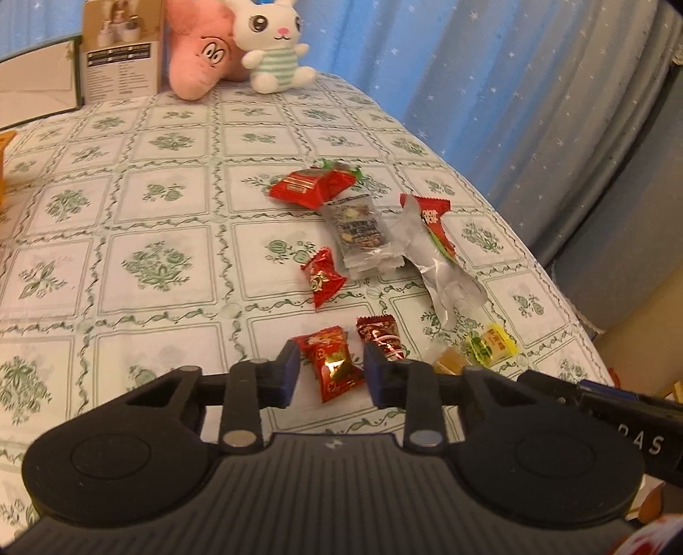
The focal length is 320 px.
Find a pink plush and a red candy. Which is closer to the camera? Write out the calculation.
Pink plush: at (205, 54), depth ≈ 37.6 cm
Red candy: at (325, 282), depth ≈ 20.1 cm
Depths: 20.1 < 37.6
Closer: red candy
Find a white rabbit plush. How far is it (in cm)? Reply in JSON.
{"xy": [267, 31], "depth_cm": 36.6}
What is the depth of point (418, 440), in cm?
5.9
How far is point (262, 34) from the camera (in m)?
0.37
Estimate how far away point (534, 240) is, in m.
1.04
